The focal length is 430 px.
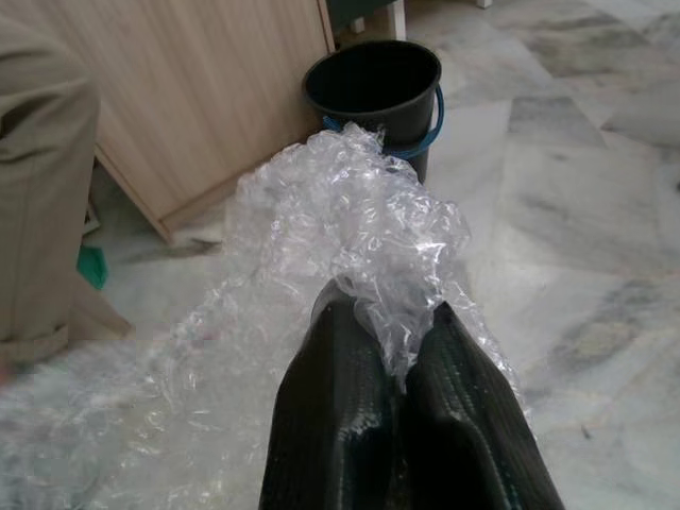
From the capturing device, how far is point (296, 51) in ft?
3.197

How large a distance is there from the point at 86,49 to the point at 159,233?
0.423 m

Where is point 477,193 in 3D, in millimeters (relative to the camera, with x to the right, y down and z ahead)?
(313, -146, 1019)

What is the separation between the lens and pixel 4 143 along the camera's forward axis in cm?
38.7

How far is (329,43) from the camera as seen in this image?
3.308 feet

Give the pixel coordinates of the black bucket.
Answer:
(373, 88)

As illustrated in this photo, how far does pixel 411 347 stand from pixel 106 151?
96.9 centimetres

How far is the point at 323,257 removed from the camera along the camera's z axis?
0.113m

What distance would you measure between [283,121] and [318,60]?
16.7 centimetres

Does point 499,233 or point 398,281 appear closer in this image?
point 398,281

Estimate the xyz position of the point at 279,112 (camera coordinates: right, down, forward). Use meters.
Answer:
(-0.158, -0.349, 1.047)

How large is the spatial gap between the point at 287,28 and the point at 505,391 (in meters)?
1.018

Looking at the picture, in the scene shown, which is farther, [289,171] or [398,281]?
[289,171]

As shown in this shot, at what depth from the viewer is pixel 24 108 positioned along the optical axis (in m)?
0.394

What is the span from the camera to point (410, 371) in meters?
0.065

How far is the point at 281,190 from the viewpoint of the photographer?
5.36 inches

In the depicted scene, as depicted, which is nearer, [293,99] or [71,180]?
[71,180]

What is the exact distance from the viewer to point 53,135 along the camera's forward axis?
1.371 feet
